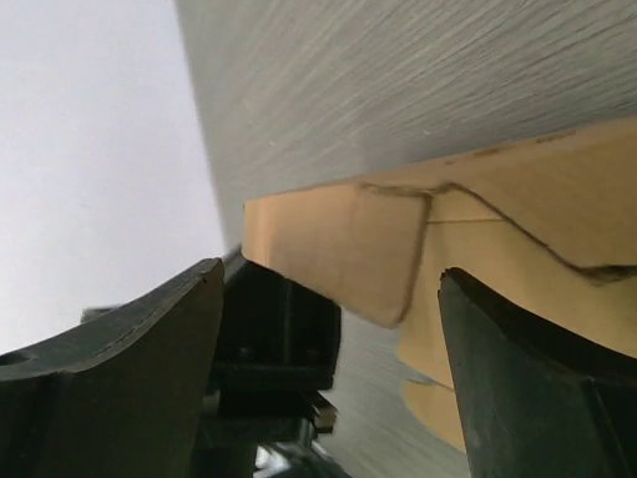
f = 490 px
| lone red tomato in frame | nope |
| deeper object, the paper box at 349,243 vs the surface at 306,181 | the surface at 306,181 |
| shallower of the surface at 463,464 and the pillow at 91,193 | not in view |
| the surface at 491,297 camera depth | 11.4 cm |
